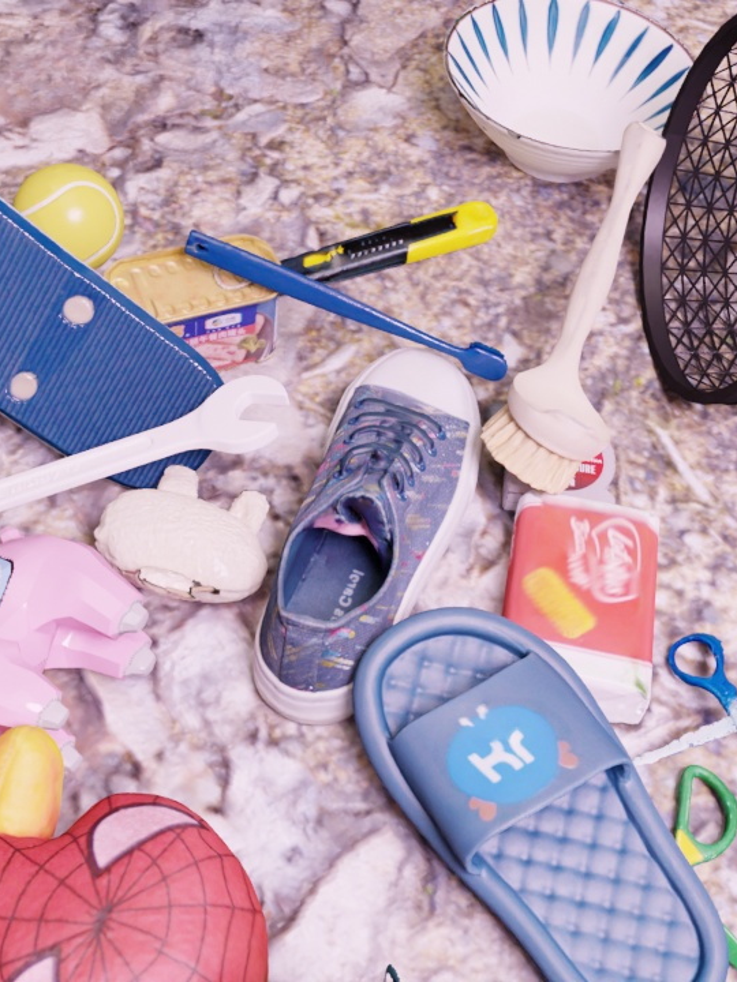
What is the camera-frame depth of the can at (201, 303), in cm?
71.8
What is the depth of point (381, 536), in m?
0.603
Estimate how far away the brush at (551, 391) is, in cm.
71.0
